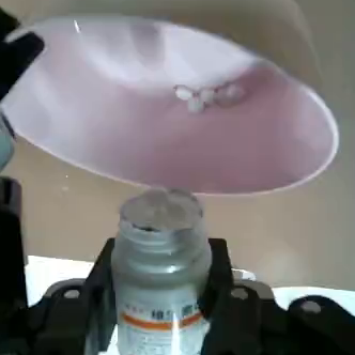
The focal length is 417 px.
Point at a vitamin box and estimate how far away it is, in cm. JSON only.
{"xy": [162, 273], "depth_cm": 11.9}
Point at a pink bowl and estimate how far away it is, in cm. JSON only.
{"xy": [168, 113], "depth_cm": 20.1}
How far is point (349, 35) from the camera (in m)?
0.31
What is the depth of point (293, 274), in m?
0.54
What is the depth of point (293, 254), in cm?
51.3
